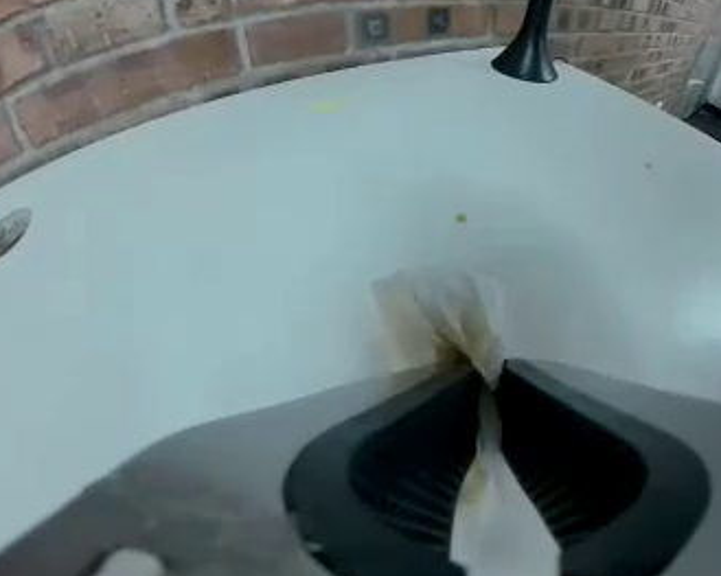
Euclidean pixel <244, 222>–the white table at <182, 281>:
5.2 cm.
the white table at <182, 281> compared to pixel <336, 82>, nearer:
The white table at <182, 281>.
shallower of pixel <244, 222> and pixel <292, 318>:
Pixel <292, 318>.
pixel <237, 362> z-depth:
16.7 cm.
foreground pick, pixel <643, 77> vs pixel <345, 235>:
Pixel <345, 235>.
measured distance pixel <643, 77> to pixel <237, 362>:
136.7 cm.
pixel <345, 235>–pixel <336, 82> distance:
23.0 cm.
